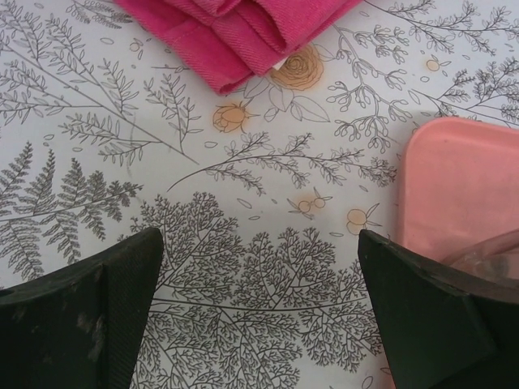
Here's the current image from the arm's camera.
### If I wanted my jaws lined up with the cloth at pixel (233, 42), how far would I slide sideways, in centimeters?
Left by 1.5 cm

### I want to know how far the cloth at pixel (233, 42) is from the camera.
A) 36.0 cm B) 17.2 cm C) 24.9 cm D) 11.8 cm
B) 17.2 cm

